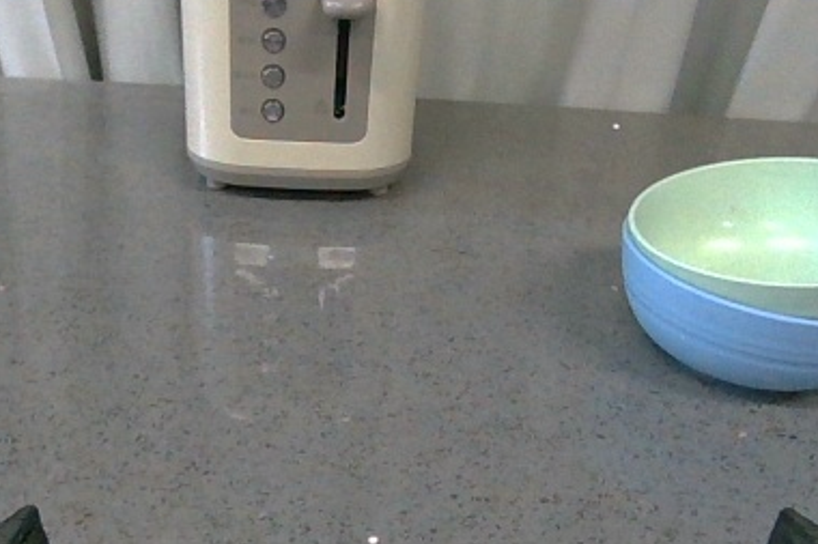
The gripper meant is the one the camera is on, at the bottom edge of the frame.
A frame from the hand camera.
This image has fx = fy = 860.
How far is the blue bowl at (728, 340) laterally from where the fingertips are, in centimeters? Right: 16.9 cm
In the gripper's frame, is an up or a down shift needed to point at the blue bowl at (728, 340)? Down
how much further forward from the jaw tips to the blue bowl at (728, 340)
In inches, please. Roughly 9.7 in
